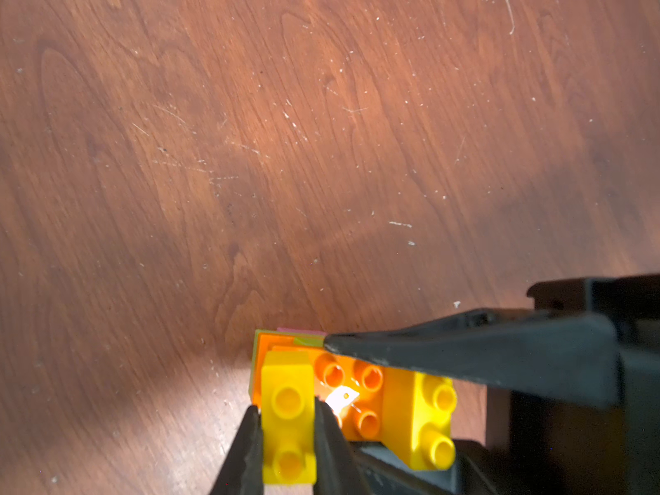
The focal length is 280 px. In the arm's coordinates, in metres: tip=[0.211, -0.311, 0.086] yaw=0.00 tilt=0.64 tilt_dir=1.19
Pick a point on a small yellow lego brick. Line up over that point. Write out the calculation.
Small yellow lego brick: at (288, 375)
Where the gripper would land: (289, 412)
Error right in the picture ≈ -0.005 m
Error up in the picture ≈ 0.017 m
Picture right, in the arm's axes = (cos(yaw), sin(yaw)) = (cos(0.00), sin(0.00)) = (1.000, 0.000)
Picture up, in the arm's axes = (-sin(yaw), cos(yaw)) = (0.000, 1.000)
Move = error right × picture right + error up × picture up = -0.005 × (1.000, 0.000) + 0.017 × (0.000, 1.000) = (-0.005, 0.017) m
New position = tip + move = (0.211, -0.311) + (-0.005, 0.017) = (0.206, -0.294) m
Distance to move = √((-0.005)² + 0.017²) = 0.018 m
Lined up to begin with (within 0.02 m)? 0.018 < 0.02, so yes
